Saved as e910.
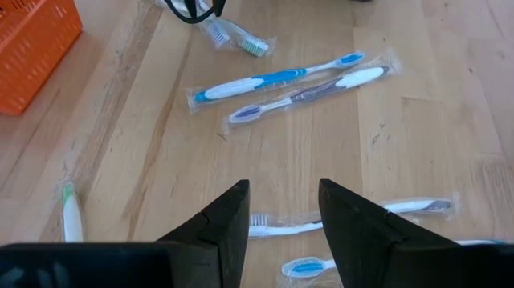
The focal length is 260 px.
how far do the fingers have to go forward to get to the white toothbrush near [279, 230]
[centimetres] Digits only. 8
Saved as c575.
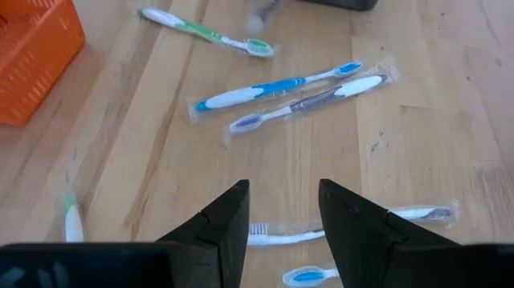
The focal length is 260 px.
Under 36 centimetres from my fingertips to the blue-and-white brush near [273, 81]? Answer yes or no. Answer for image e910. Yes.
